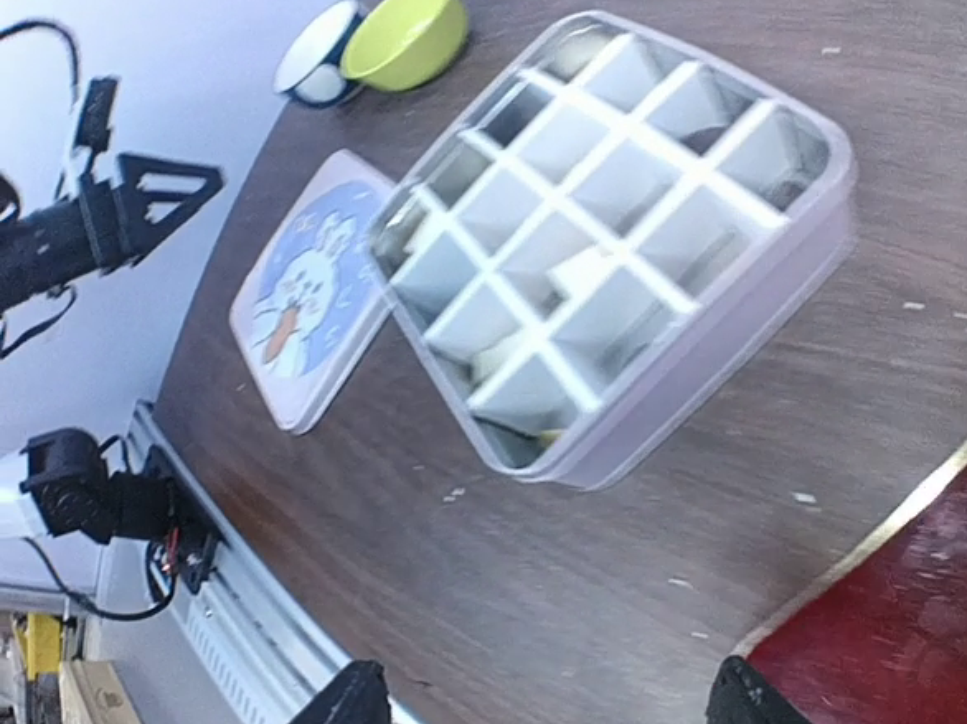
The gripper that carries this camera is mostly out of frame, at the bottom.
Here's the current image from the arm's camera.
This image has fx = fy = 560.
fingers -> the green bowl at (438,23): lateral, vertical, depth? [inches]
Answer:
Move the gripper 2.9 inches to the left, 7.6 inches up and 14.2 inches forward.
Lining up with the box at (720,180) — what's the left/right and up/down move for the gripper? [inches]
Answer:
Move 2.7 inches to the right and 3.2 inches up.
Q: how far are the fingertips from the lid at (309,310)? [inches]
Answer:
Approximately 14.2 inches.
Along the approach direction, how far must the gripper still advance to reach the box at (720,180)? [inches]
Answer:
About 5.8 inches, forward only.
